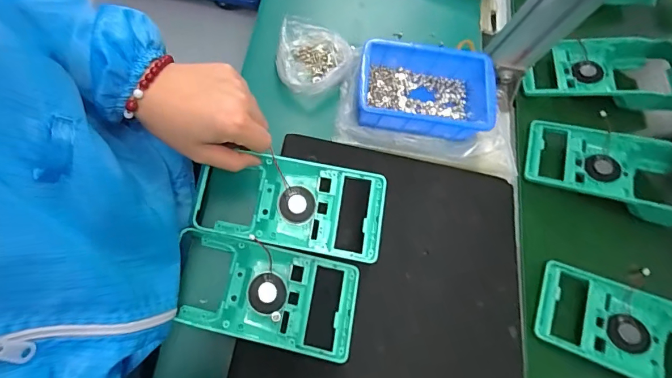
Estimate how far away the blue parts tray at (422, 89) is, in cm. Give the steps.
Opposite edges: (357, 81), (496, 101)
Physical size ≈ 16.6 cm
Apparent size = √((496 - 357)² + (101 - 81)²) = 140 px
Focal length ≈ 390 px
Distance from the camera = focal length × physical size / apparent size = 390 × 16.6 / 140 = 46.2 cm
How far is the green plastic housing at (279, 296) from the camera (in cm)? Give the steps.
Opposite edges: (182, 276), (354, 318)
Physical size ≈ 16.4 cm
Apparent size = √((354 - 182)² + (318 - 276)²) = 177 px
Distance from the camera = focal length × physical size / apparent size = 390 × 16.4 / 177 = 36.1 cm
